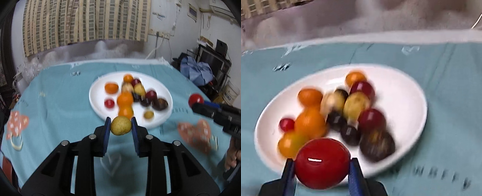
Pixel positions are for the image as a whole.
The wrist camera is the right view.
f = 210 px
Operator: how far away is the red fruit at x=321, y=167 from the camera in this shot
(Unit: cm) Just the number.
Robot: 10.5
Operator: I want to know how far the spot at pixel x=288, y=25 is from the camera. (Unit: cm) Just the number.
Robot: 112.4
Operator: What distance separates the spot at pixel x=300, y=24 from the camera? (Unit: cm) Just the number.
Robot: 111.0
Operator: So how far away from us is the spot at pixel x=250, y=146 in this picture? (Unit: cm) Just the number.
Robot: 30.4
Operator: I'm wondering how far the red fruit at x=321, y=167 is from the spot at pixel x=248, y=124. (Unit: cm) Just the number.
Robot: 31.1
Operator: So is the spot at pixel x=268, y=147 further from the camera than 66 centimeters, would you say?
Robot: No
